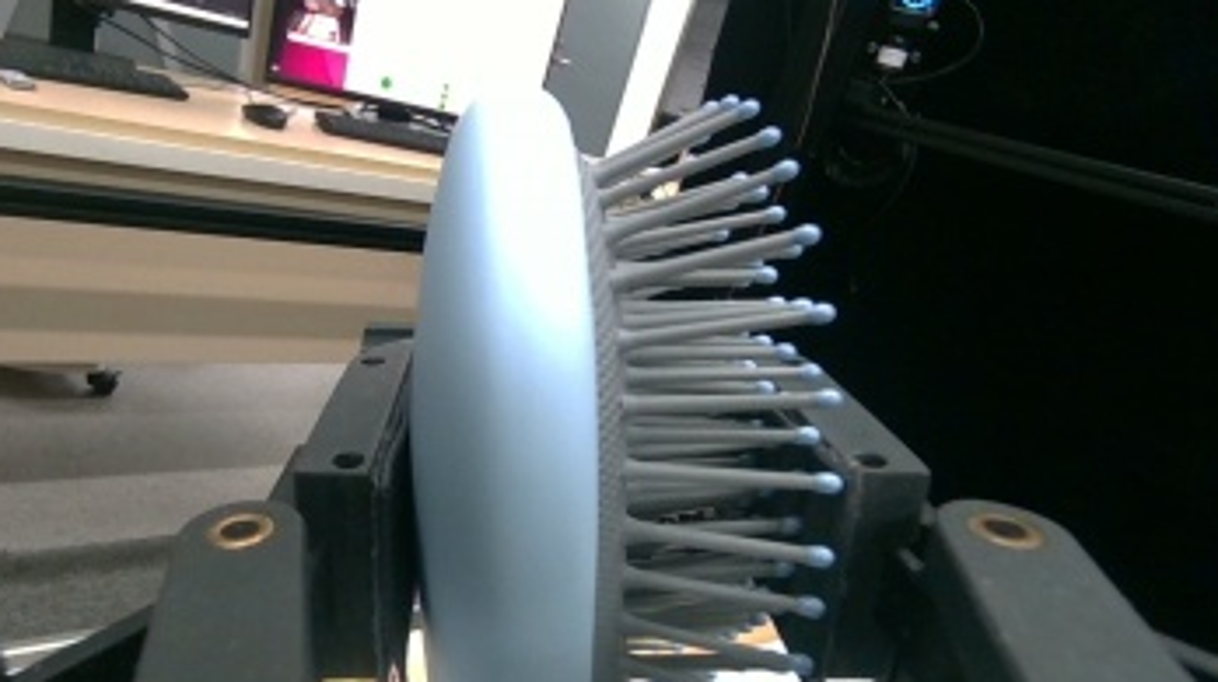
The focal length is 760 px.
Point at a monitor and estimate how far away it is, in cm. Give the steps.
Position in the image: (418, 19)
Edges: (277, 4), (554, 44)
Span in the image = sqrt((554 - 277)^2 + (44 - 4)^2) = 280 px
Physical span ≈ 60.2 cm
Distance from the camera = focal length * physical span / span in the image = 760 * 60.2 / 280 = 163.4 cm
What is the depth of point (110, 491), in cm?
148.8
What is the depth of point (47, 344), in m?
1.25
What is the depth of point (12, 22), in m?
1.59
